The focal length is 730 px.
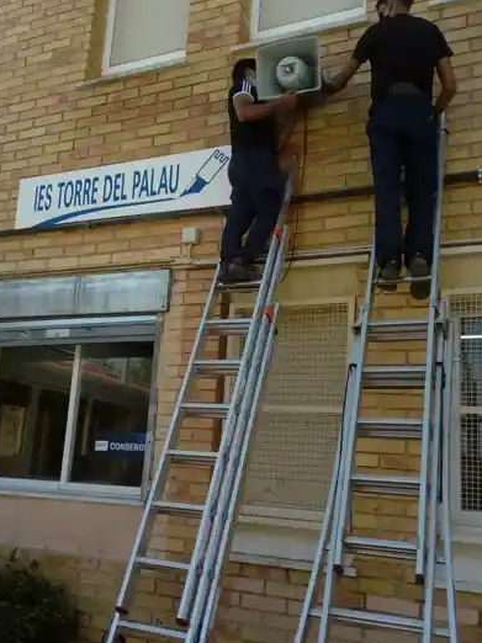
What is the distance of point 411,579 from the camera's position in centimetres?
376

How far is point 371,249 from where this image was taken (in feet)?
13.1

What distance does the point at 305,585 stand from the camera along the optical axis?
3.97m

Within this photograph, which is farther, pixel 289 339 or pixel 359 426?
pixel 289 339

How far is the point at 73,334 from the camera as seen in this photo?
16.7 feet

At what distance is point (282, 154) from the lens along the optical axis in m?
4.59

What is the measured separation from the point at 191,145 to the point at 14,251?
1561 mm

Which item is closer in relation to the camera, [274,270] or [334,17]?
[274,270]

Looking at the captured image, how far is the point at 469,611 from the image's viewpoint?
363 centimetres

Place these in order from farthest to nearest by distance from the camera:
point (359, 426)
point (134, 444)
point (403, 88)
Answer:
1. point (134, 444)
2. point (403, 88)
3. point (359, 426)

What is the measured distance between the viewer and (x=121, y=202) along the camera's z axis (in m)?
5.10

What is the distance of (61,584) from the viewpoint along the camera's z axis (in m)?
4.60

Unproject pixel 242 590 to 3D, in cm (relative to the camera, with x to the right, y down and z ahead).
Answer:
(1, 152, 408)

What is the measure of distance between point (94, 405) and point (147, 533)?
6.15ft

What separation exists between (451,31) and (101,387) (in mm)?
3183

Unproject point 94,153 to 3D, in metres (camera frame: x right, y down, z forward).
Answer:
(-1.06, -1.22, 5.33)

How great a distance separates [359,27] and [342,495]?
123 inches

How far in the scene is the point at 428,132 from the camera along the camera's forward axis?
12.5 ft

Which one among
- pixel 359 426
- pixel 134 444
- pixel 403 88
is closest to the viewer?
pixel 359 426

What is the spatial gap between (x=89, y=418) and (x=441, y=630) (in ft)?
9.82

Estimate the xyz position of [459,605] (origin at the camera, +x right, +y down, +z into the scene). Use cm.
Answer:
(109, 142, 365)

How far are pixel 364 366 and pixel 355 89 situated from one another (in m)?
2.08
